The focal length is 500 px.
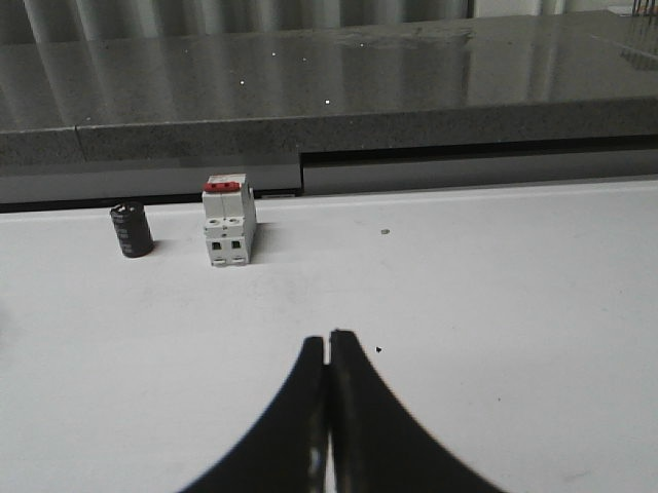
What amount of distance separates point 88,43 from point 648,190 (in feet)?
3.170

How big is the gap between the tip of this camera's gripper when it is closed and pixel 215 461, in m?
0.210

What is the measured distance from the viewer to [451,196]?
55.8cm

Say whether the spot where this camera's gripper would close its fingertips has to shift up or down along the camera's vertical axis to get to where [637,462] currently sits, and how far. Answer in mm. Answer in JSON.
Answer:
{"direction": "down", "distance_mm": 91}

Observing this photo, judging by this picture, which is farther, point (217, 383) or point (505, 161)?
point (505, 161)

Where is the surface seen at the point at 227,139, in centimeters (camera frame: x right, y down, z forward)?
(-10.3, -10.0, 53.3)

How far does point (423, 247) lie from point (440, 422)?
199 millimetres

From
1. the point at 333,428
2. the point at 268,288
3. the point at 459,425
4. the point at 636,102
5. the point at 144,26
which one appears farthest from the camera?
the point at 144,26

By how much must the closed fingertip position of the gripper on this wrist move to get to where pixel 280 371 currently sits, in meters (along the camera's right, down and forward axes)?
(-0.034, 0.062, 0.231)

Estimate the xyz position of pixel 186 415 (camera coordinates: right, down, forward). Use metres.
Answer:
(-0.087, 0.114, 0.320)

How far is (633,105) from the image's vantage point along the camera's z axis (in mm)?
512

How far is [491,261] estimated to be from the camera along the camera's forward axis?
0.447 m

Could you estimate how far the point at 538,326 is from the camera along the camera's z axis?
371 millimetres

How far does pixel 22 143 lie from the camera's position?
1.747 feet

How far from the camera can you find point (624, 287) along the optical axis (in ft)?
1.328

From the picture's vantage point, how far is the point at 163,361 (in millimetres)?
363

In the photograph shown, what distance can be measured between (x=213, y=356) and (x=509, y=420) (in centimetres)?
20.1

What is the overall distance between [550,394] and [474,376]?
0.149 ft

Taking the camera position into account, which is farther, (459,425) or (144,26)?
(144,26)

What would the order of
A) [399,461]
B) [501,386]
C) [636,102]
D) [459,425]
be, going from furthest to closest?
1. [636,102]
2. [501,386]
3. [459,425]
4. [399,461]

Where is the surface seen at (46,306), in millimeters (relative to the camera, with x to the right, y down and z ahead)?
(-235, 61, 430)

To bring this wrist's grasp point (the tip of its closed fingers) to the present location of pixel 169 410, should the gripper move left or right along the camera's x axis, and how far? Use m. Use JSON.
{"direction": "left", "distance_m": 0.103}

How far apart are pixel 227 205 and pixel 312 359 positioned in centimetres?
36.5

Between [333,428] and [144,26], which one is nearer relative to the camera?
[333,428]

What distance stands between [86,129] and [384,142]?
30.8cm

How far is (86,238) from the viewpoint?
20.71 inches

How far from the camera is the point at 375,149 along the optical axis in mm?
571
